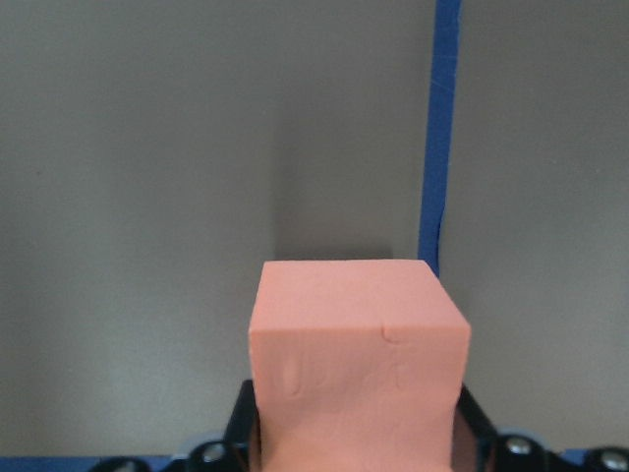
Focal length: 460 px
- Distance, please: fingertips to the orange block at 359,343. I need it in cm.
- approximately 4.9 centimeters
